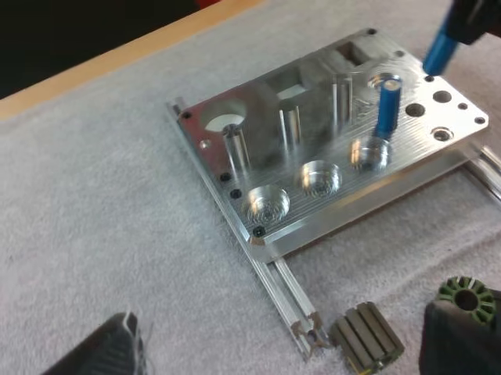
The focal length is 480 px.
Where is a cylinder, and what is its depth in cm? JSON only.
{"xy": [392, 86], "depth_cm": 38.9}
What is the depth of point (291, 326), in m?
0.360
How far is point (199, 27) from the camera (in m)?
0.653
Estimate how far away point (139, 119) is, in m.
0.555
